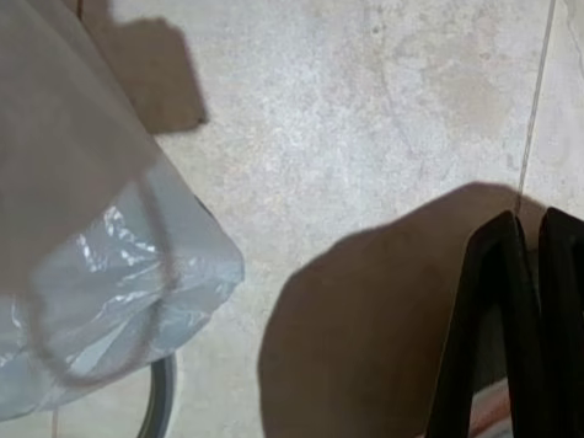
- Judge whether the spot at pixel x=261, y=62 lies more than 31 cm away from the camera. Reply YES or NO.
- YES
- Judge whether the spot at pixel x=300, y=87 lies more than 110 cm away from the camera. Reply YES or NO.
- NO
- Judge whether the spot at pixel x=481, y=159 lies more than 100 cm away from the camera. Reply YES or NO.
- NO
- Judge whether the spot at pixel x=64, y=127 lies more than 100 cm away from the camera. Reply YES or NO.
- NO
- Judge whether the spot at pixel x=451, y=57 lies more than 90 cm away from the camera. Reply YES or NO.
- NO
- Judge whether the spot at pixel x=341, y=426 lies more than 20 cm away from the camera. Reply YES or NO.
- YES
